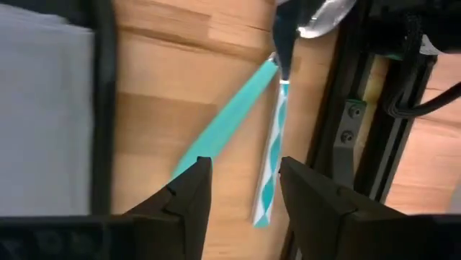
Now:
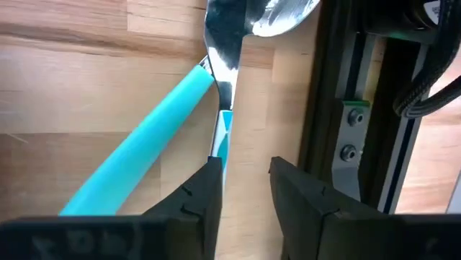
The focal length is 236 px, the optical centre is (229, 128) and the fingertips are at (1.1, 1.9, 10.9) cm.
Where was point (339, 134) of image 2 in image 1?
[341, 122]
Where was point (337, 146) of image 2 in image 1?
[338, 131]
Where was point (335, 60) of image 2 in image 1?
[344, 69]
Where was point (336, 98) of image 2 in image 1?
[342, 96]
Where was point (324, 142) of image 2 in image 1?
[330, 128]
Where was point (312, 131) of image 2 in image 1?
[324, 122]
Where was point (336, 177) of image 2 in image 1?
[335, 153]
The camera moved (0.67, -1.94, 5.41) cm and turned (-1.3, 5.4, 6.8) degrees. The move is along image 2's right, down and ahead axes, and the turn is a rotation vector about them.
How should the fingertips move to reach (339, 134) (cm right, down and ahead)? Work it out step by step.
Same point in image 1: (341, 122)
Lens distortion: small
Corrected for the turn = (341, 122) rotated by (1.3, -5.4, -6.8) degrees = (313, 106)
Shift in y = 106 − 134 = -28 px
Pixels from centre = 106 − 128 = -22 px
Depth = (focal length × move down − pixels from centre × move ahead) / shift = (236 × (-1.94) − (-22) × 5.41) / (-28) = (-457.84 − (-119.02)) / (-28) = -338.82 / (-28) = 12.1 cm
Right of the camera = (x − centre x) × depth / focal length = (339 − 229) × 12.1 / 236 = 5.6 cm
Down from the camera = (y − centre y) × depth / focal length = (134 − 128) × 12.1 / 236 = 0.3 cm
From the fingertips = (right, down, depth) − fingertips = (5.6, 0.3, 12.1) − (1.1, 1.9, 10.9) = (4.5, -1.6, 1.2) cm
If I closed now, would that point be between the fingertips? no
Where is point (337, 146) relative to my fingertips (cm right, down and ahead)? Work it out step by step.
Same point in image 1: (338, 131)
Lens distortion: small
Corrected for the turn = (338, 131) rotated by (1.3, -5.4, -6.8) degrees = (311, 114)
Shift in y = 114 − 146 = -32 px
Pixels from centre = 114 − 128 = -14 px
Depth = (focal length × move down − pixels from centre × move ahead) / shift = (236 × (-1.94) − (-14) × 5.41) / (-32) = (-457.84 − (-75.74)) / (-32) = -382.1 / (-32) = 11.9 cm
Right of the camera = (x − centre x) × depth / focal length = (337 − 229) × 11.9 / 236 = 5.4 cm
Down from the camera = (y − centre y) × depth / focal length = (146 − 128) × 11.9 / 236 = 0.9 cm
From the fingertips = (right, down, depth) − fingertips = (5.4, 0.9, 11.9) − (1.1, 1.9, 10.9) = (4.3, -1.0, 1.0) cm
If I closed now, would that point be between the fingertips? maybe
